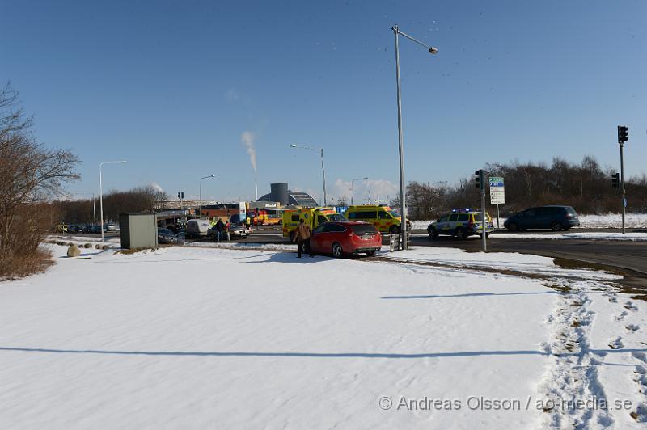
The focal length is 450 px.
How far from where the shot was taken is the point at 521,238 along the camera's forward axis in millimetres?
26047

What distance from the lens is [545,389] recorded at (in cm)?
465

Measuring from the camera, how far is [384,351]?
6.12m

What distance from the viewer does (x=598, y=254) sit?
17.1 metres

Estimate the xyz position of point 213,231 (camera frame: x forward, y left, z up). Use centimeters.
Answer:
(3534, 875, -131)

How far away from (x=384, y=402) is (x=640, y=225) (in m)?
37.4

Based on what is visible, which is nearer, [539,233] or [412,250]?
[412,250]

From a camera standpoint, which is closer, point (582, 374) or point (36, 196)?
point (582, 374)

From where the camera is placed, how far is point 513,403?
434cm

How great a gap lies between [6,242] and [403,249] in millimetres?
16213

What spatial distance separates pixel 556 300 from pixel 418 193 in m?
58.2

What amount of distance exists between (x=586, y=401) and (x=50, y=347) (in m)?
7.23

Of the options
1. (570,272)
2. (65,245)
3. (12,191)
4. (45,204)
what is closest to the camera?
(570,272)

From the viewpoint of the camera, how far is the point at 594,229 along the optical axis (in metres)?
31.6

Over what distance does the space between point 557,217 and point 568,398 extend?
2978 centimetres

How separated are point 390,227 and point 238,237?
13765mm

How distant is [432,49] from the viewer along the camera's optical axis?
66.7 feet

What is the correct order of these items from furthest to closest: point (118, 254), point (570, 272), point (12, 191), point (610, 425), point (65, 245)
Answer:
1. point (65, 245)
2. point (118, 254)
3. point (12, 191)
4. point (570, 272)
5. point (610, 425)

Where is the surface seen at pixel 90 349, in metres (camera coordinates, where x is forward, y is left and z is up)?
(6.64, 3.47, -2.01)

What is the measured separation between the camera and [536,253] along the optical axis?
18.1 m

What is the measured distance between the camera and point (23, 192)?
683 inches

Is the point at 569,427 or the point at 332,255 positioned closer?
the point at 569,427

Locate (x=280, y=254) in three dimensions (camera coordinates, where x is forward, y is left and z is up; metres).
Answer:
(20.69, 2.01, -1.82)
